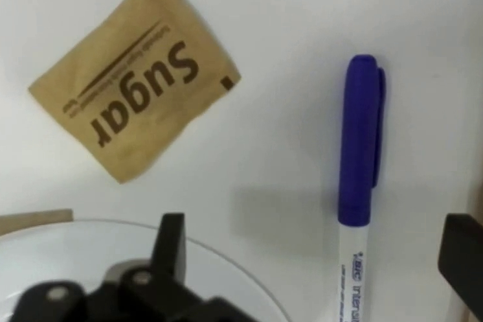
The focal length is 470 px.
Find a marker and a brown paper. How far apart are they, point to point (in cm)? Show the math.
Marker: at (364, 97), depth ≈ 17.1 cm
Brown paper: at (148, 71), depth ≈ 17.1 cm
Offset across the image ≈ 7.8 cm
Depth offset = 17.1 - 17.1 = 0.0 cm
Total distance = √(offset across the image² + depth offset²) = √(7.8² + 0.0²) = 7.8 cm
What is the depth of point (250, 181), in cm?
18.8
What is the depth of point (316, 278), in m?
0.203
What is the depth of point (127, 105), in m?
0.174
